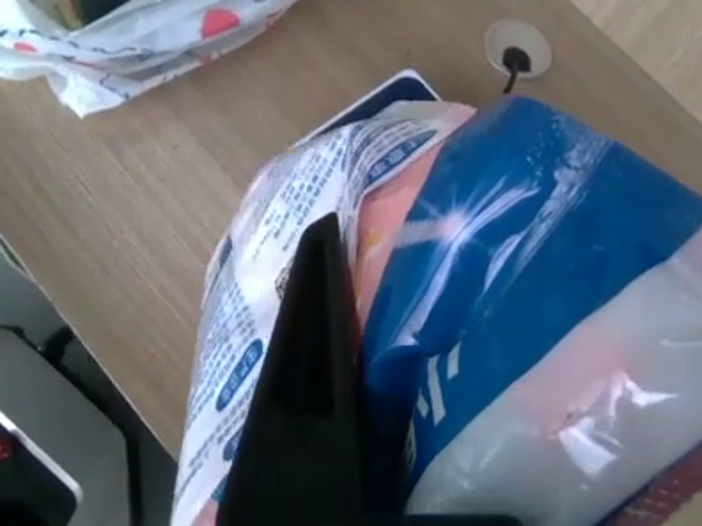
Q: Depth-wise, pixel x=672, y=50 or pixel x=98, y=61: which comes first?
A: Pixel x=98, y=61 is the nearer one.
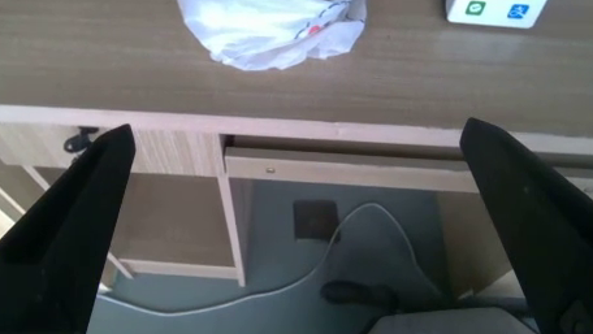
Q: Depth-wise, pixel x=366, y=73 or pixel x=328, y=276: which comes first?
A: Pixel x=366, y=73 is the nearer one.
